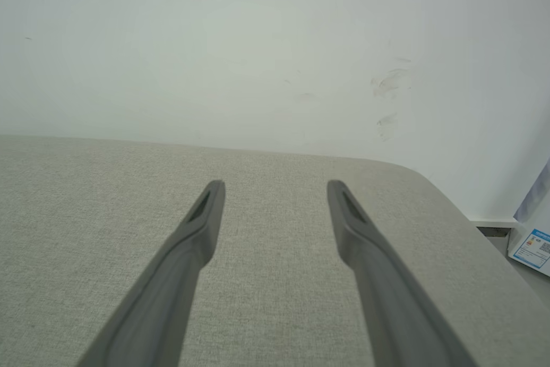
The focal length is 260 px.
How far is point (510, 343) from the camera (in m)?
0.206
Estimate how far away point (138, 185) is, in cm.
33.9
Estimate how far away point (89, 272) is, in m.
0.222
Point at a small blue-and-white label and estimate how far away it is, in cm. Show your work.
Location: (537, 249)
Edges: (523, 263), (549, 235)
Size in pixels = √((549 - 523)² + (263 - 235)²) = 38 px
Actual size ≈ 9.8 cm
Depth = focal length · actual size / size in pixels = 260 · 9.8 / 38 = 67.1 cm
